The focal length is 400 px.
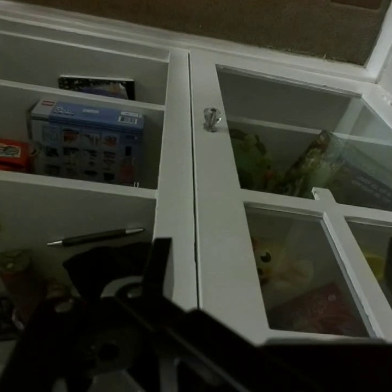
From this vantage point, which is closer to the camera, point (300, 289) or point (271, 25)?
point (300, 289)

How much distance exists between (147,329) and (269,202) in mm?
403

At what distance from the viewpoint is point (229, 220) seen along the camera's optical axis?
0.430 metres

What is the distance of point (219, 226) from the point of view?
1.377ft

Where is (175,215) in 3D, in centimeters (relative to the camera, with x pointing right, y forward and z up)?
(-2.1, 43.6, -2.1)

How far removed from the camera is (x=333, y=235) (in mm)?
455

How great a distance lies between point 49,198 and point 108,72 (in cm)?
63.2

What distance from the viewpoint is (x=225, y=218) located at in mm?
432

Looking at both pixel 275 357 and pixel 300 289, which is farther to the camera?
pixel 300 289

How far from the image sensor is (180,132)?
60.4cm

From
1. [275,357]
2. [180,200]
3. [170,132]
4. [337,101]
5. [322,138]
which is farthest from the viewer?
[337,101]

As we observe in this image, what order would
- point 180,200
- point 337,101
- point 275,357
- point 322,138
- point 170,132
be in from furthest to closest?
point 337,101
point 322,138
point 170,132
point 180,200
point 275,357

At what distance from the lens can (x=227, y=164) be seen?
0.529 metres

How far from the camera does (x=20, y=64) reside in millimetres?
1047

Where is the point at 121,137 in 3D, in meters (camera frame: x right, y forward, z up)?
(-0.133, 0.718, 0.104)

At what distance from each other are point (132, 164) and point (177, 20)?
1.878 feet

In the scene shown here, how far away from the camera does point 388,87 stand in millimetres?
965

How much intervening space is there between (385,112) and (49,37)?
32.86 inches

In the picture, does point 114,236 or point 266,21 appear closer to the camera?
point 114,236

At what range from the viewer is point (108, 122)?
704mm

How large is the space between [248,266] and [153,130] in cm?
43.5

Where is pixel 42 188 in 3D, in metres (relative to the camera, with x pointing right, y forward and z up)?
(-0.190, 0.501, 0.010)

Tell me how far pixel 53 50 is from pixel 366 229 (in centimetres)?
88.7
